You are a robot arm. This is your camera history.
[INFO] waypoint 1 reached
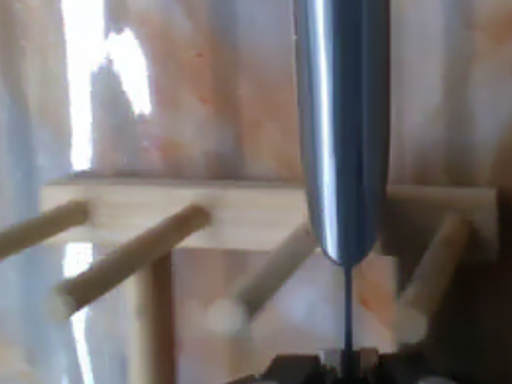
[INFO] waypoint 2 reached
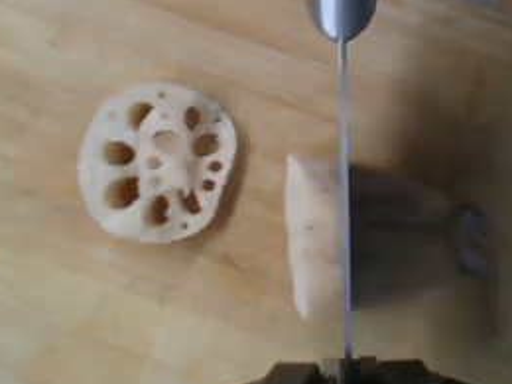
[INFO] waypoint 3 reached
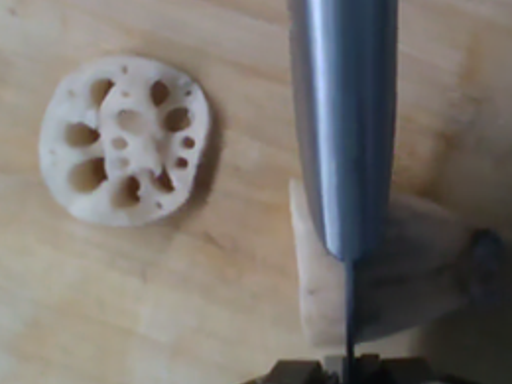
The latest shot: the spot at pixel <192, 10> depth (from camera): 11 inches
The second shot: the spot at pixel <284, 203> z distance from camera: 13 inches
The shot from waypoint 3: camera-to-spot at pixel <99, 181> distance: 12 inches
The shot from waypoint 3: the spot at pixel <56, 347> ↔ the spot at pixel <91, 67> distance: 4 inches
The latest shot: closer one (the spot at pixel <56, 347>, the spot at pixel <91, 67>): the spot at pixel <91, 67>
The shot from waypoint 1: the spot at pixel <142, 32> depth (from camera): 12 inches
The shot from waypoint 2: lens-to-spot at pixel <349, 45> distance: 12 inches
